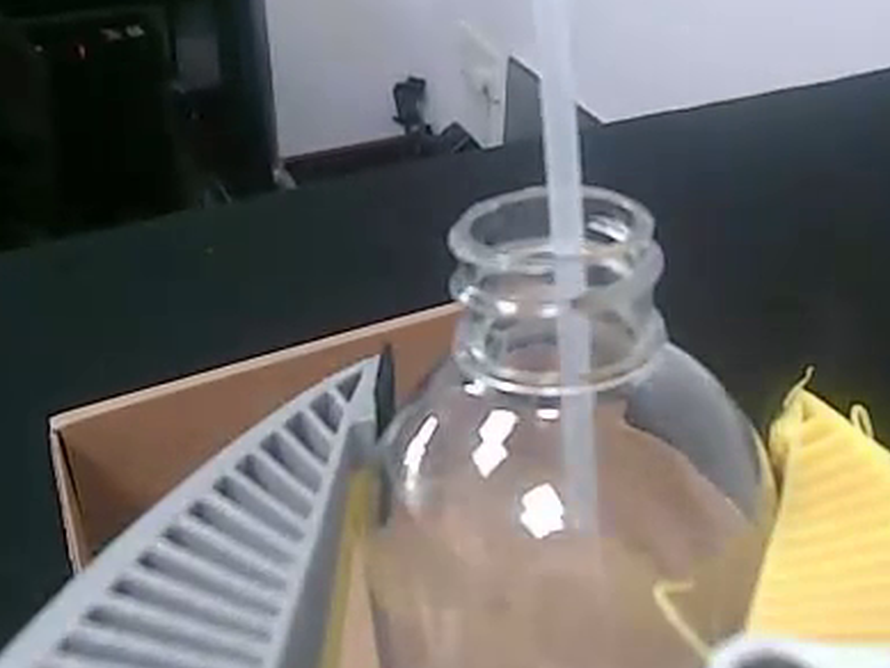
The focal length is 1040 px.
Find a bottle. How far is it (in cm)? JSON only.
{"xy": [554, 595], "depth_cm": 10.2}
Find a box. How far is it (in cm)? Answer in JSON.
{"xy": [122, 449], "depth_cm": 32.8}
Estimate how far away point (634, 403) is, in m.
0.108
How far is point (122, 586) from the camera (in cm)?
8.8
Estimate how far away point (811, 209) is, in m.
0.552
